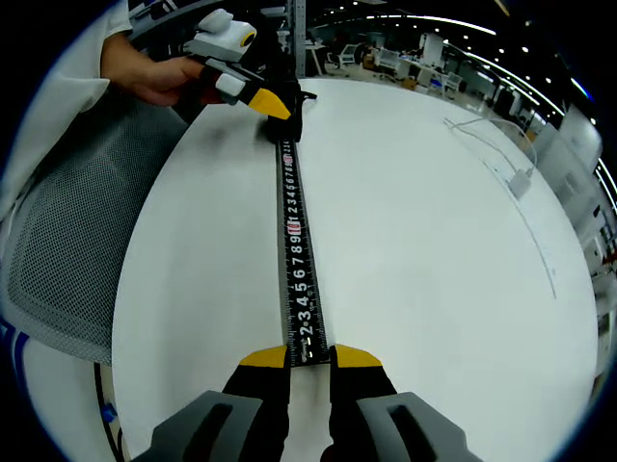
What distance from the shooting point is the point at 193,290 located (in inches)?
5.62

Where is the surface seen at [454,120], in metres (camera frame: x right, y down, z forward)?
(0.351, -0.303, 0.338)

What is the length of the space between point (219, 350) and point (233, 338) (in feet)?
0.050

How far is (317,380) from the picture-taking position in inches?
4.51

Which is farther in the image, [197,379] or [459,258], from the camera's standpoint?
[459,258]

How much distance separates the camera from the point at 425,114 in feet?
1.070

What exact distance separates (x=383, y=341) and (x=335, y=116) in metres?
0.312

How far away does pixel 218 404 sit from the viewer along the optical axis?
4.7cm

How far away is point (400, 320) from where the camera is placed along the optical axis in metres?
0.135

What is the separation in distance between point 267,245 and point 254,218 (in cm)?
3.2

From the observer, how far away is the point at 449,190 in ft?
0.676

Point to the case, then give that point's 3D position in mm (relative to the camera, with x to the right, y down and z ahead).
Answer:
(289, 120), at (-26, -153, 219)

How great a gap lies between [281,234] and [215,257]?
2.32 inches

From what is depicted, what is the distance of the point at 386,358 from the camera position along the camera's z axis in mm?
122

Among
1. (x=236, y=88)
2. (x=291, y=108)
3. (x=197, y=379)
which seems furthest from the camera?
(x=291, y=108)

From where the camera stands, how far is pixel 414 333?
12.9 cm

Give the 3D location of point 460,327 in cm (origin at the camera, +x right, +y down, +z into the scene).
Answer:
(12.7, 7.1, 12.9)

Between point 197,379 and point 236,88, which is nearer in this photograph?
point 197,379
